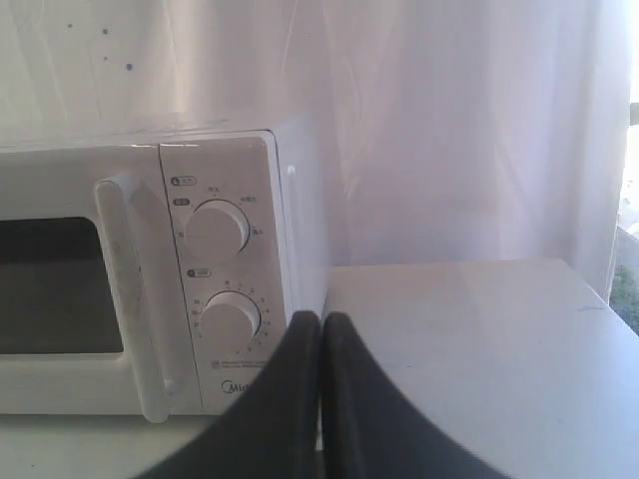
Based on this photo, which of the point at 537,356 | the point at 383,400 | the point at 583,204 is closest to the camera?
the point at 383,400

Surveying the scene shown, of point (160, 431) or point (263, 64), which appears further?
point (263, 64)

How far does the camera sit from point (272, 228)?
332 millimetres

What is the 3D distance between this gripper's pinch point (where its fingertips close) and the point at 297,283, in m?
0.287

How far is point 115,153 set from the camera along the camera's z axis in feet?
1.073

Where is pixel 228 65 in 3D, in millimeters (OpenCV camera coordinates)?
(-116, -201, 638)

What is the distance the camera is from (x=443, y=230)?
66.5 cm

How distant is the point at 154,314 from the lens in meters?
0.362

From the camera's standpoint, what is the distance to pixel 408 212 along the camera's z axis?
66.4 centimetres

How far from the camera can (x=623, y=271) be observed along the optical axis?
64.2 cm

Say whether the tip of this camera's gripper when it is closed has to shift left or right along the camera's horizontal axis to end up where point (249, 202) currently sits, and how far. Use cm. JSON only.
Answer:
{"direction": "left", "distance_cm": 4.5}

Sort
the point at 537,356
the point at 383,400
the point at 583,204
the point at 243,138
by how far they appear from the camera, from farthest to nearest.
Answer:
the point at 583,204 > the point at 537,356 > the point at 243,138 > the point at 383,400

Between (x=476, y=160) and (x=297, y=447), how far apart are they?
608 millimetres

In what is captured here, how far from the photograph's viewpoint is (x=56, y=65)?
0.677 meters

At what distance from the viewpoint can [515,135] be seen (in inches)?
24.04

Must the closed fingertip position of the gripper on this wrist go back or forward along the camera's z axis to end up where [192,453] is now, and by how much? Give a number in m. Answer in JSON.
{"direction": "back", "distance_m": 0.058}

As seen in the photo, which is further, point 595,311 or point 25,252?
point 595,311

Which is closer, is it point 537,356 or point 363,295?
point 537,356

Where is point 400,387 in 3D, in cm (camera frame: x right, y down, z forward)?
(7.2, 14.6, 43.1)

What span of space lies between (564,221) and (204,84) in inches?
19.68

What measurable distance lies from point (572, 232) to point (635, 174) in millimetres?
98

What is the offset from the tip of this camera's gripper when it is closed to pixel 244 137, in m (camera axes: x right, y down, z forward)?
(-0.047, -0.085, 0.195)

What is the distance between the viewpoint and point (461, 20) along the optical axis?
0.578 metres

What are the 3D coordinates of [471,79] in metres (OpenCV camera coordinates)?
(0.185, -0.171, 0.597)

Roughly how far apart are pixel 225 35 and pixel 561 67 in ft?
1.338

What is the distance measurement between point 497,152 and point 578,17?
17.0 centimetres

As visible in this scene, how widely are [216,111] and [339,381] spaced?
615mm
